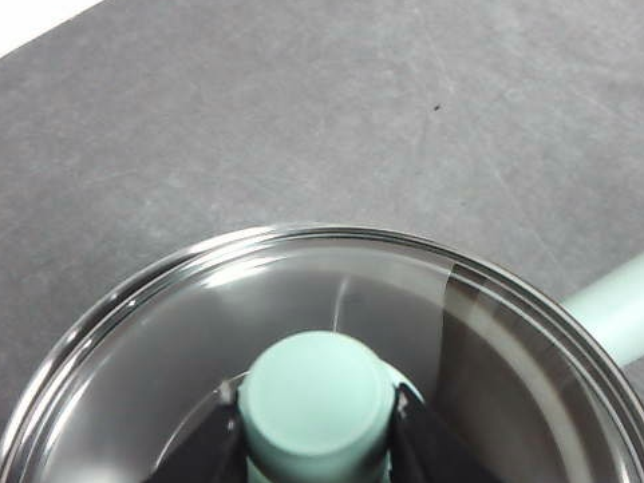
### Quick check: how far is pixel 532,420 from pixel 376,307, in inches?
2.1 in.

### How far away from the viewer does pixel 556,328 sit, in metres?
0.167 m.

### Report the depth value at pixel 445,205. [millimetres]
387 mm.

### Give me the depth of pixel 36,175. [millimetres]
395 mm.

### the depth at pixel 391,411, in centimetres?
11.0 cm.

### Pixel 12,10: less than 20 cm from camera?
No.

